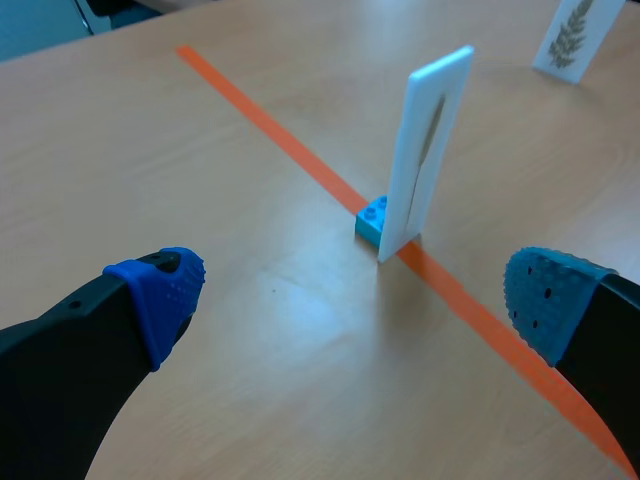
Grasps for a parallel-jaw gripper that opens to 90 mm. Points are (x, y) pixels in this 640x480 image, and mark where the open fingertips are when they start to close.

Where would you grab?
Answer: [[399, 92], [468, 136]]

